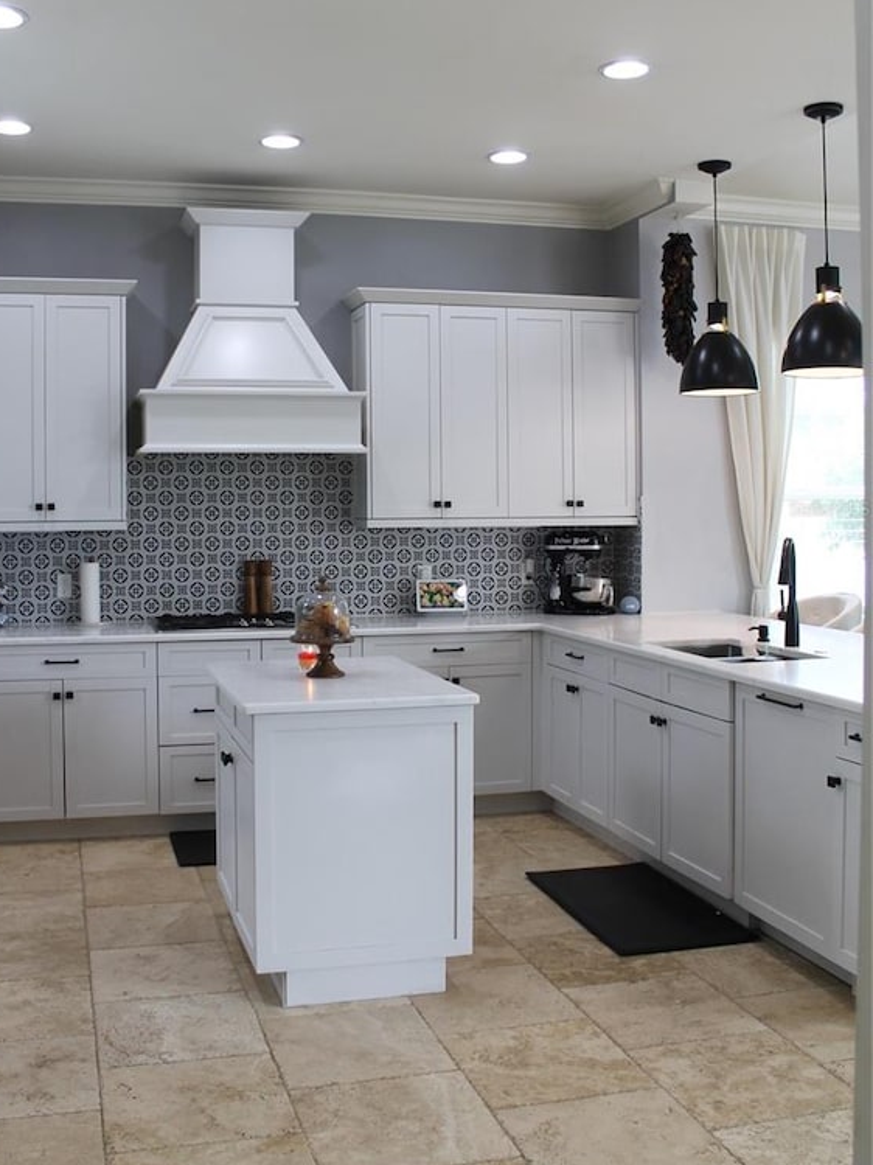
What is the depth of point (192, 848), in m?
5.275
